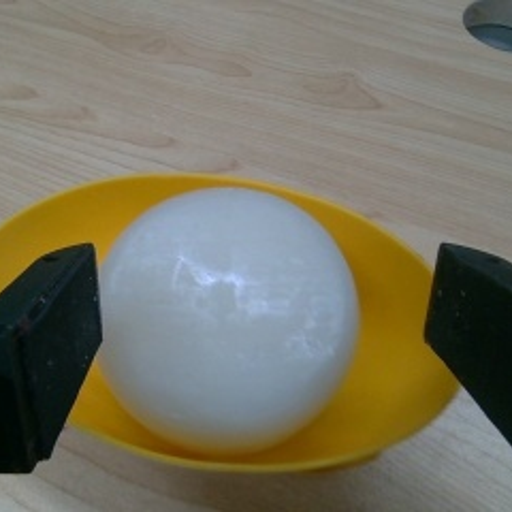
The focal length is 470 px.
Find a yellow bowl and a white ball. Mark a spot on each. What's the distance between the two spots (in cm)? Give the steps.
Yellow bowl: pixel (400, 387), depth ≈ 10.6 cm
White ball: pixel (231, 299), depth ≈ 10.2 cm
Offset in the image plane ≈ 4.4 cm
Depth offset = 10.6 − 10.2 = 0.4 cm
Distance = √(offset in the image plane² + depth offset²) = √(4.4² + 0.4²) = 4.4 cm
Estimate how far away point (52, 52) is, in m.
0.257
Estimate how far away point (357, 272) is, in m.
0.129
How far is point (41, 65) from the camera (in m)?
0.253
